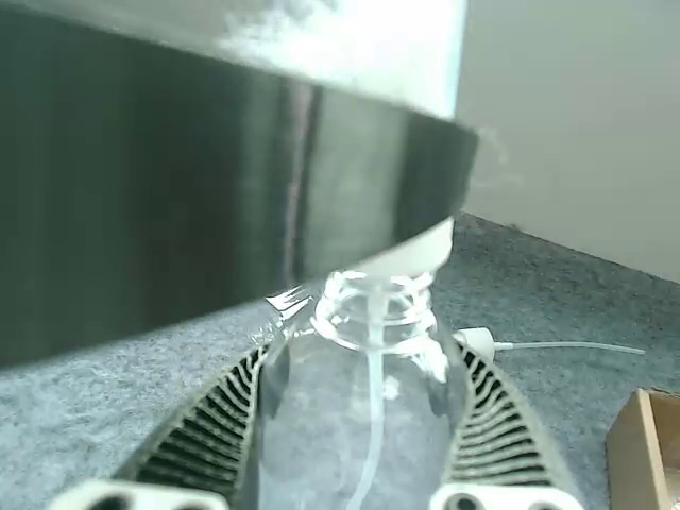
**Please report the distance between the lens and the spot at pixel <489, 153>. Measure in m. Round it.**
0.43 m from the camera.

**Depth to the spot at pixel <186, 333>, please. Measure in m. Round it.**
Close to 0.28 m.

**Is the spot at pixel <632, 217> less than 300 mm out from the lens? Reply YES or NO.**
NO

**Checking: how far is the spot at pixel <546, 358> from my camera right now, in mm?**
The camera is 315 mm from the spot at pixel <546, 358>.

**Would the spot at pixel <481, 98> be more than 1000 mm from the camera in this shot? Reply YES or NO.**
NO

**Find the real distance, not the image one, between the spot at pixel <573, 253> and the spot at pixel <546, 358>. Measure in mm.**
They're about 155 mm apart.

